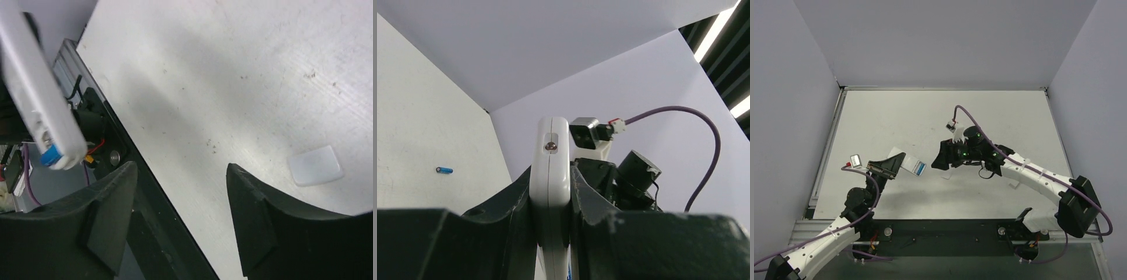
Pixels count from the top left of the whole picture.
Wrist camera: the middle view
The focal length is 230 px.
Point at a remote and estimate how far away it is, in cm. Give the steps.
Position in the image: (550, 168)
Edge pixels: (530, 198), (570, 198)
Apparent size = 570 - 530 = 40 px
Physical size: about 1.5 cm
Distance from the camera = focal length * physical size / apparent size = 230 * 1.5 / 40 = 8.6 cm
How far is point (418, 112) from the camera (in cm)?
47.7
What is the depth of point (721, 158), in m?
0.839
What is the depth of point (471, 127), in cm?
72.9
